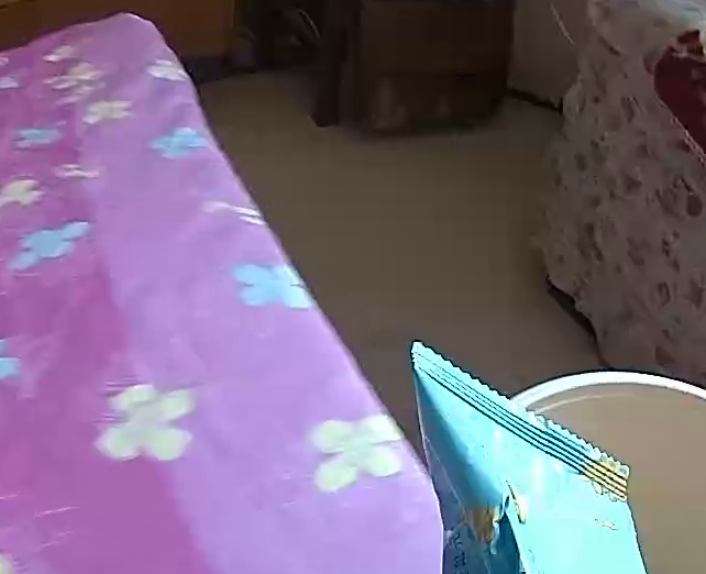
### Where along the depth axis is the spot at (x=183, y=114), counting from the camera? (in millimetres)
The depth is 469 millimetres.

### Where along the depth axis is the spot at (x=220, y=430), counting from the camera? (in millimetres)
The depth is 250 millimetres.

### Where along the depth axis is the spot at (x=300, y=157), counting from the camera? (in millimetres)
The depth is 1347 millimetres.

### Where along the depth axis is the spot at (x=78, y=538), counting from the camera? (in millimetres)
The depth is 210 millimetres.

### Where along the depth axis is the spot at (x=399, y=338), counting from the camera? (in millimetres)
The depth is 953 millimetres.

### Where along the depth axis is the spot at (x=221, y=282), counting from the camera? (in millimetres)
The depth is 320 millimetres.

